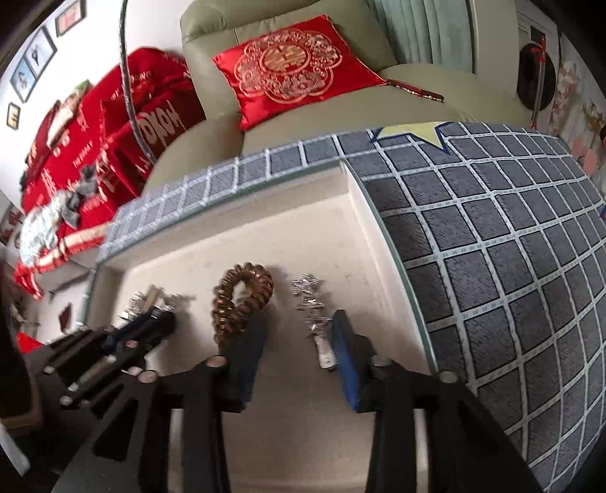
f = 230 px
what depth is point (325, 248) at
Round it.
16 centimetres
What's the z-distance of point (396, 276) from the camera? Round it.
11 centimetres
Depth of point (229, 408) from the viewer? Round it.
7 centimetres
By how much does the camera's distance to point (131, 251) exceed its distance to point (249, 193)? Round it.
3 centimetres
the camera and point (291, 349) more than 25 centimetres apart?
no
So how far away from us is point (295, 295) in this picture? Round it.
15 centimetres
